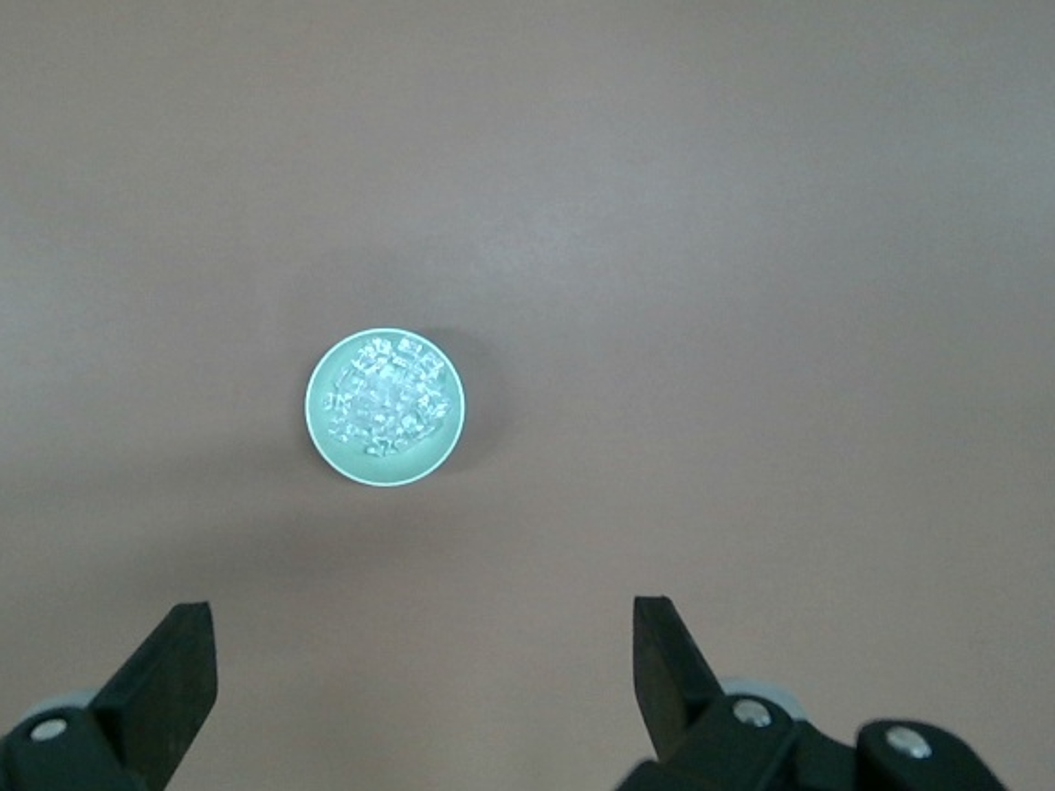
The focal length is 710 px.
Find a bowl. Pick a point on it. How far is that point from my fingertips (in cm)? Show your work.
Where the fingertips would meet: pixel (425, 612), depth ≈ 16.4 cm
Bowl: pixel (400, 468), depth ≈ 61.7 cm
Ahead = object depth - fingertip depth = 61.7 - 16.4 = 45.3 cm
Right of the fingertips ≈ -5.1 cm
Down from the fingertips ≈ 4.0 cm
Distance = √(ahead² + right² + down²) = √(45.3² + (-5.1)² + 4.0²) = 45.8 cm
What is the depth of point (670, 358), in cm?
65.4
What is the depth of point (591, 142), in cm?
64.3
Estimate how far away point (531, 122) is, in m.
0.641
